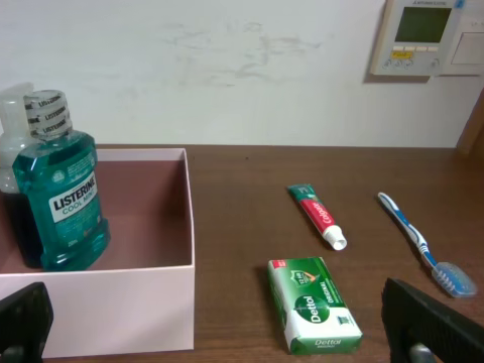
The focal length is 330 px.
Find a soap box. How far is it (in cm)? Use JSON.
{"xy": [319, 324], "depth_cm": 25.5}
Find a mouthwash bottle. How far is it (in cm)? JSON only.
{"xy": [54, 164], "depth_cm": 26.2}
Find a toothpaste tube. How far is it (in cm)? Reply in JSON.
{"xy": [301, 191], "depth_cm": 46.4}
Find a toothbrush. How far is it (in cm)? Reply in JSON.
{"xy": [454, 280], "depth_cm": 32.2}
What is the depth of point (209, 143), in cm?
63.5
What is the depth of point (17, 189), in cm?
27.5
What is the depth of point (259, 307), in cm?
30.2
